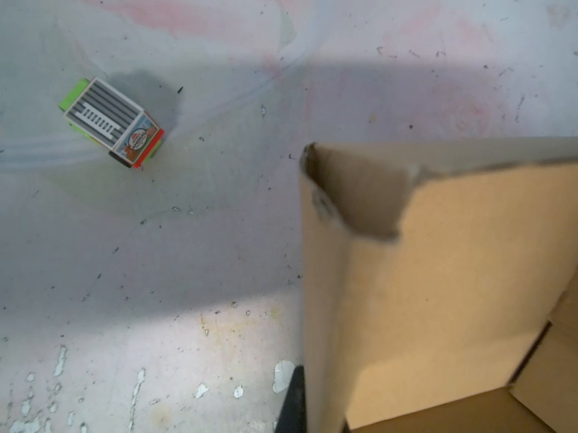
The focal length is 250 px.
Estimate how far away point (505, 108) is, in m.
0.221
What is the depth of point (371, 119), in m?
0.196
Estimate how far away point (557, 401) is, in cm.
14.1
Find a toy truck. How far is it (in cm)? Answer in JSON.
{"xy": [100, 113], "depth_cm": 12.7}
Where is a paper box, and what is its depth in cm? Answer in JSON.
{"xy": [487, 253], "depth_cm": 11.0}
